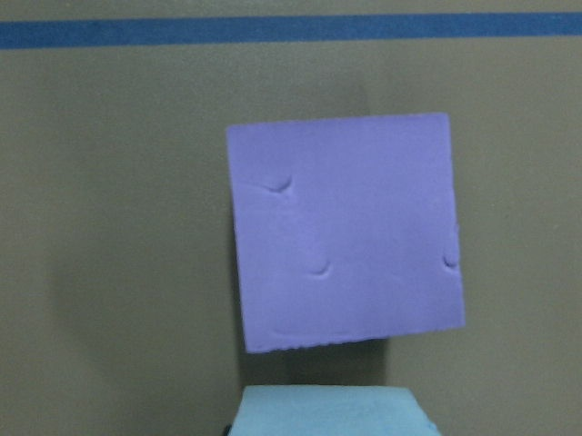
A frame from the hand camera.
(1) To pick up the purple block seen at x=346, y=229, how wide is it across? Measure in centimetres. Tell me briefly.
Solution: Probably around 6.0 cm.
